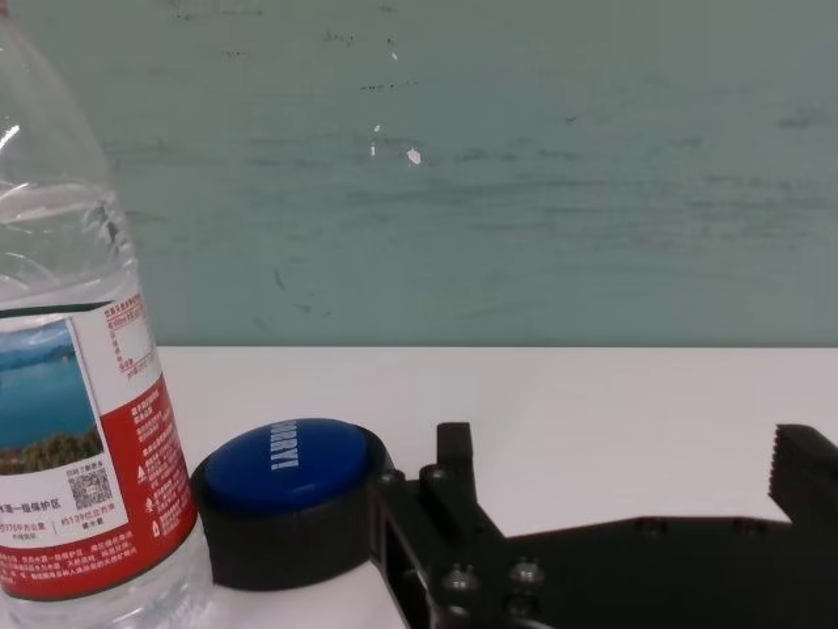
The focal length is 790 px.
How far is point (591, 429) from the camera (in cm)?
38.8
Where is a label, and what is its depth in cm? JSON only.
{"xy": [97, 507], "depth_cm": 23.2}
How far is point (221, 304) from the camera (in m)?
0.56
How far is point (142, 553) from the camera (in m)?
0.24
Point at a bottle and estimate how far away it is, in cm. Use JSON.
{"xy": [102, 544], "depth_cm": 23.5}
